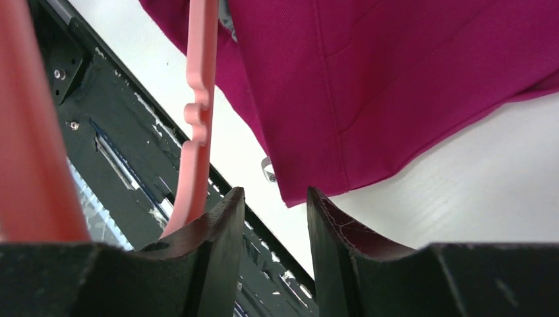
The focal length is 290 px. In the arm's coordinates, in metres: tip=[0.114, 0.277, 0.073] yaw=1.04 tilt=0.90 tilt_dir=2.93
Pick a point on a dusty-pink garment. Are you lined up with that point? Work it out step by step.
Dusty-pink garment: at (356, 78)
Going straight down, the gripper lands at: (301, 181)
Error right in the picture ~ 0.036 m
Error up in the picture ~ 0.065 m
Picture right, in the arm's axes = (cos(yaw), sin(yaw)) = (cos(1.04), sin(1.04)) = (0.506, 0.862)
Picture up, in the arm's axes = (-sin(yaw), cos(yaw)) = (-0.862, 0.506)
Move = error right * picture right + error up * picture up = 0.036 * (0.506, 0.862) + 0.065 * (-0.862, 0.506) = (-0.038, 0.064) m
Target = tip + move = (0.114, 0.277) + (-0.038, 0.064) = (0.076, 0.341) m
Length of the move = sqrt((-0.038)**2 + 0.064**2) = 0.074 m
Lined up (within 0.02 m)? 0.074 >= 0.02, so no
